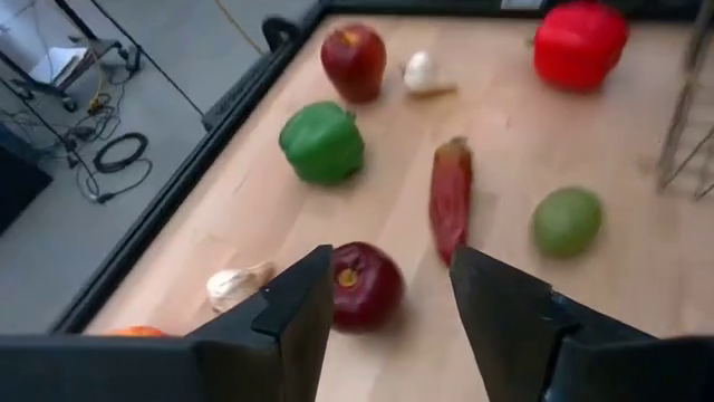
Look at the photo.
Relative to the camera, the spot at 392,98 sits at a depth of 46.1 cm.
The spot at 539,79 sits 41.9 cm from the camera.
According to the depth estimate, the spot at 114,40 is 255.3 cm from the camera.
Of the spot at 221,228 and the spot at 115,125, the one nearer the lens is the spot at 221,228.
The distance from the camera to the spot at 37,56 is 249.5 cm.
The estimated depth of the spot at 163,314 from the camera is 36.4 cm.
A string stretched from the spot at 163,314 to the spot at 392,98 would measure 35.8 cm.
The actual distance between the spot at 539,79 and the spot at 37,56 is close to 333.6 cm.
